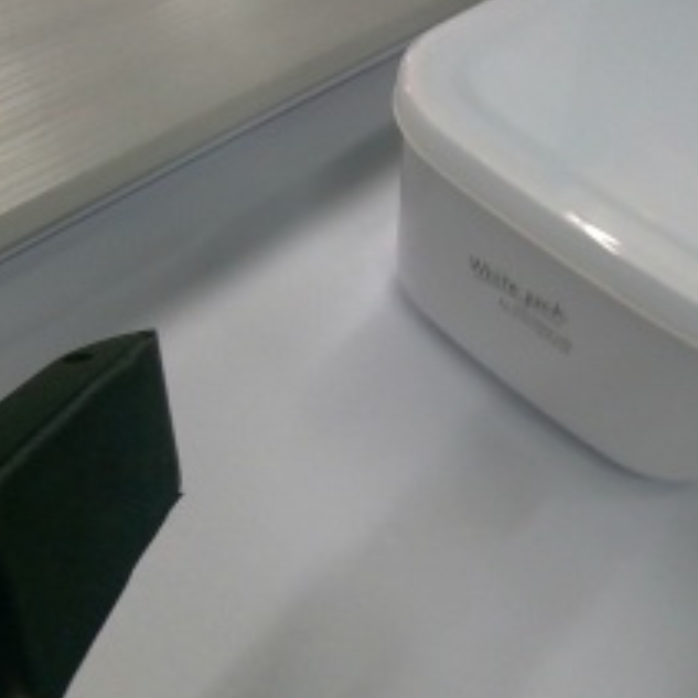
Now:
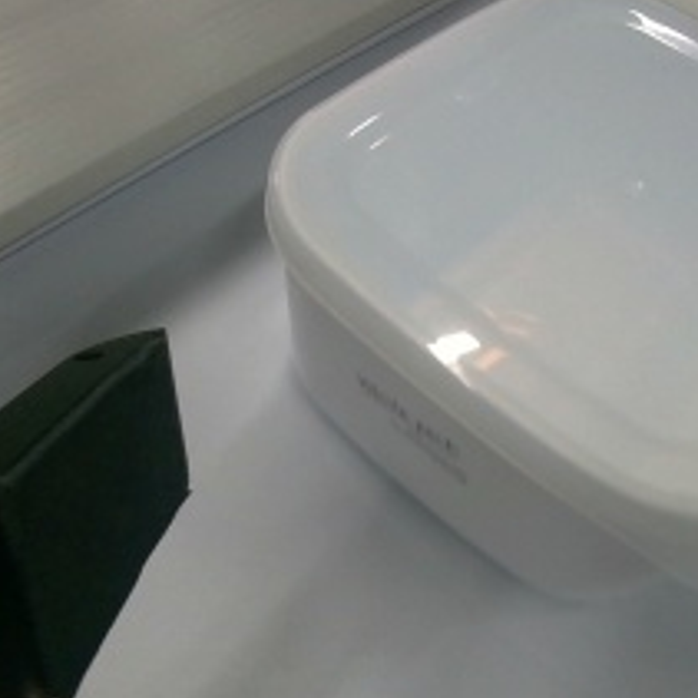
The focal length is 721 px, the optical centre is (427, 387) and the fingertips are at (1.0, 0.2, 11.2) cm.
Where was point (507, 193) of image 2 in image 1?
[611, 96]
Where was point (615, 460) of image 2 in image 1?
out of view
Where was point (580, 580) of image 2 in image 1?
[677, 461]
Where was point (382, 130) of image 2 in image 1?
[497, 45]
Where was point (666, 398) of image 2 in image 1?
out of view
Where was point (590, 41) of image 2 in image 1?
out of view
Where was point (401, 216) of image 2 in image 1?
[519, 109]
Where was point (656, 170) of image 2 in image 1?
out of view
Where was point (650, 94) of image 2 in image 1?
out of view
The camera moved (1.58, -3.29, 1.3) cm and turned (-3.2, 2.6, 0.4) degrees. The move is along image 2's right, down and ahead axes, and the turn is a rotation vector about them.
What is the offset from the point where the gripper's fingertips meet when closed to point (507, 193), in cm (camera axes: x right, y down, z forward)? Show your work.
Match in image 1: (611, 96)
Lens distortion: small
With the camera's turn undone = (611, 96) rotated by (3.2, -2.6, -0.4) degrees = (578, 50)
Disparity in y = 50 − 193 = -143 px
Pixels from centre = 50 − 387 = -337 px
Depth = (focal length × move down − pixels from centre × move ahead) / disparity = (721 × (-3.29) − (-337) × 1.3) / (-143) = (-2372.09 − (-438.1)) / (-143) = -1933.99 / (-143) = 13.5 cm
Right of the camera = (x − centre x) × depth / focal length = (507 − 427) × 13.5 / 721 = 1.5 cm
Down from the camera = (y − centre y) × depth / focal length = (193 − 387) × 13.5 / 721 = -3.6 cm
Offset = (right, down, depth) − fingertips = (1.5, -3.6, 13.5) − (1.0, 0.2, 11.2) = (0.5, -3.8, 2.3) cm
Between the fingers? no
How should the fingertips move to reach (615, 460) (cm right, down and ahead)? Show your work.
Match in image 1: out of view, so can't triangulate
Estimated depth ≈ 10.9 cm
Right of the camera = (x − centre x) × depth / focal length = (615 − 427) × 10.9 / 721 = 2.8 cm
Down from the camera = (y − centre y) × depth / focal length = (460 − 387) × 10.9 / 721 = 1.1 cm
Offset = (right, down, depth) − fingertips = (2.8, 1.1, 10.9) − (1.0, 0.2, 11.2) = (1.8, 0.9, -0.3) cm
Between the fingers? yes
